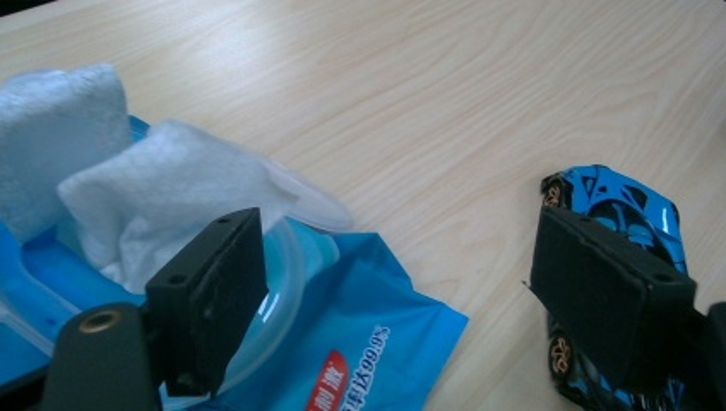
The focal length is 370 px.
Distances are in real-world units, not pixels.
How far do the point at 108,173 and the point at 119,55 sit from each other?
0.748ft

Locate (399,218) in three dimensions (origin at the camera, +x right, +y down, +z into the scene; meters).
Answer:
(0.022, 0.008, 0.220)

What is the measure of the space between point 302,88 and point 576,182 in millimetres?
188

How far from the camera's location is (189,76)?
264mm

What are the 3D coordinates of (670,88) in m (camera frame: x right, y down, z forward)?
(0.248, -0.095, 0.298)

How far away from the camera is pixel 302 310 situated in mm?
130

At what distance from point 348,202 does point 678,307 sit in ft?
0.57

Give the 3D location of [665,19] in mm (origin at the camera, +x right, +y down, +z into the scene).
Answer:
(282, -174, 345)

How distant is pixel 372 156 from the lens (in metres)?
0.24

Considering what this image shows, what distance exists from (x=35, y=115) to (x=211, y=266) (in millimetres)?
63

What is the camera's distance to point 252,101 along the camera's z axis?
10.07 inches

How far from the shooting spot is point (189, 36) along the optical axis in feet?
0.93

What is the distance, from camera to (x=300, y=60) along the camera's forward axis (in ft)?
0.92

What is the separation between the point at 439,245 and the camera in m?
0.21

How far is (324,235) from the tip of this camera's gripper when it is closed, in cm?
3.6

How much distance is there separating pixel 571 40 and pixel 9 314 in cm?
39.3

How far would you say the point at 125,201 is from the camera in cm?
10.1

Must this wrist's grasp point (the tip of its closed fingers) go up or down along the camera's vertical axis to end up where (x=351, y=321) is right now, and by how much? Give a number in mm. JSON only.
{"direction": "down", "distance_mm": 40}

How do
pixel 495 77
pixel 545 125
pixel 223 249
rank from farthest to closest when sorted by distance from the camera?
pixel 495 77 → pixel 545 125 → pixel 223 249

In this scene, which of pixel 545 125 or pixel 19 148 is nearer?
pixel 19 148

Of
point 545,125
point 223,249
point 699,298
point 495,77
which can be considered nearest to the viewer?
point 223,249

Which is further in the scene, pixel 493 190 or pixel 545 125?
pixel 545 125

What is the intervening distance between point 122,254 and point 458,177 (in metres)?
0.19

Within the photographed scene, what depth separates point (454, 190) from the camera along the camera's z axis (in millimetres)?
233

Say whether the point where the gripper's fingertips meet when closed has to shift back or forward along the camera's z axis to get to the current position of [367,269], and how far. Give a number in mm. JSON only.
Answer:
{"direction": "forward", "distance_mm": 41}

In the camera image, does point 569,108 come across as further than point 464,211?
Yes

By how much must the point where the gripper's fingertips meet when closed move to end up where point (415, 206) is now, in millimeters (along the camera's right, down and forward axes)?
(22, -7, 112)
